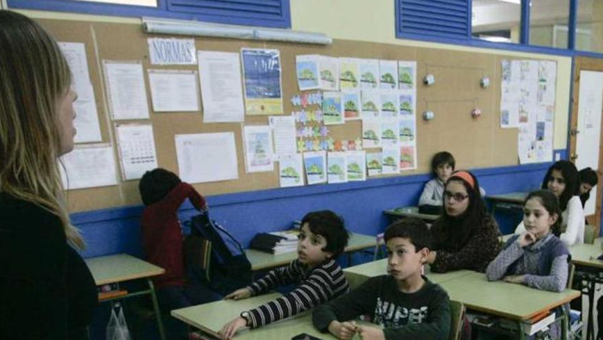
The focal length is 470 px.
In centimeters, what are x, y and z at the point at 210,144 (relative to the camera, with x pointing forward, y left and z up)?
(331, 64, 18)

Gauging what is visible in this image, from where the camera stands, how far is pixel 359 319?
1.99 metres

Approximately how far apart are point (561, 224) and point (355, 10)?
2.29 m

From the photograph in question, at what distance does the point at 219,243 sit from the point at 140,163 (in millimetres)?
750

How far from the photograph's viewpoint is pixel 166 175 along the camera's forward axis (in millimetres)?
2917

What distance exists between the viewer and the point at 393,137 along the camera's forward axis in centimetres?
430

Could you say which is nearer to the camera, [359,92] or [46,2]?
[46,2]

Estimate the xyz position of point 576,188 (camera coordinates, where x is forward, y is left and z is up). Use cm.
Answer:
(370, -217, -14)

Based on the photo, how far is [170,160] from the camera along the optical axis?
316cm

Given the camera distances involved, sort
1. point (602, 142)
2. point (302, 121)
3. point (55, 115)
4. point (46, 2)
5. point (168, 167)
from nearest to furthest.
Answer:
1. point (55, 115)
2. point (46, 2)
3. point (168, 167)
4. point (302, 121)
5. point (602, 142)

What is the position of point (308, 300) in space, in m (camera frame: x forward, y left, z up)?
(2.01, -0.03, -0.56)

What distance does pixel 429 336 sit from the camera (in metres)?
1.69

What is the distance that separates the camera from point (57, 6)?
8.79 ft

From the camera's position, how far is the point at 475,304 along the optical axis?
80.5 inches

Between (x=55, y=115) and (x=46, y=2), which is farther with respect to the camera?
(x=46, y=2)

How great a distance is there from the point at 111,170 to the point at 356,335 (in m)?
1.92

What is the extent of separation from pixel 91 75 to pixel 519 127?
4.54 meters

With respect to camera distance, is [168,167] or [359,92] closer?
[168,167]

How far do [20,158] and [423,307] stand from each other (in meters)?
1.55

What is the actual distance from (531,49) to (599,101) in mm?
1568

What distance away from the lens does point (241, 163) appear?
3461 millimetres

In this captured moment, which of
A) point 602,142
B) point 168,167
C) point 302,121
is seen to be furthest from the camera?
point 602,142

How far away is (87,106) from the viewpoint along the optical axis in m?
2.83
